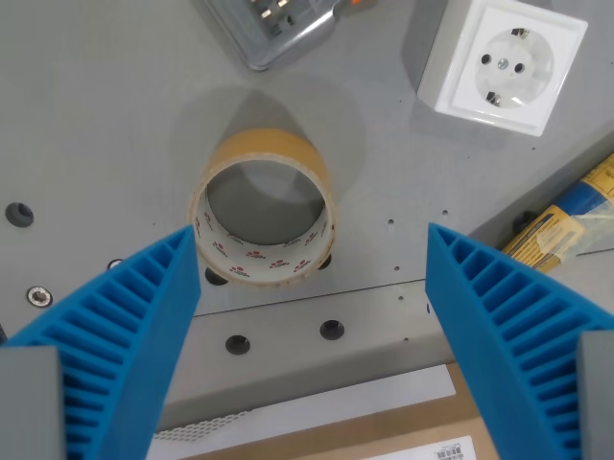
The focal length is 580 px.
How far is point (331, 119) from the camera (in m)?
0.357
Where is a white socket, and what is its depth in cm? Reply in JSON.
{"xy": [502, 57], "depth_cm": 31.1}
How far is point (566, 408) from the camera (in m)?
0.095
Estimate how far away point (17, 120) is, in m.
0.353
